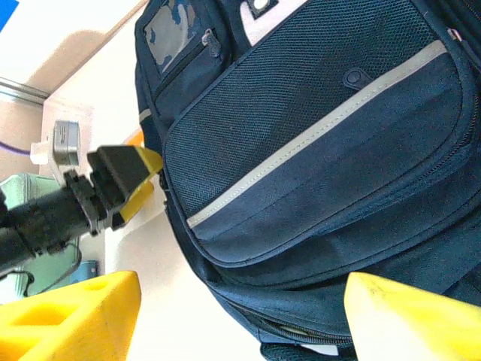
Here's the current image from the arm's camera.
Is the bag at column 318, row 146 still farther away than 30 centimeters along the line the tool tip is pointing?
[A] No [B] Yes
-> A
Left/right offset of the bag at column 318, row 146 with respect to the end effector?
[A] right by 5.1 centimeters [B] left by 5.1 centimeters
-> A
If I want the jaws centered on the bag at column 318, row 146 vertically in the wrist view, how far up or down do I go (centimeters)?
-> up by 0.4 centimeters
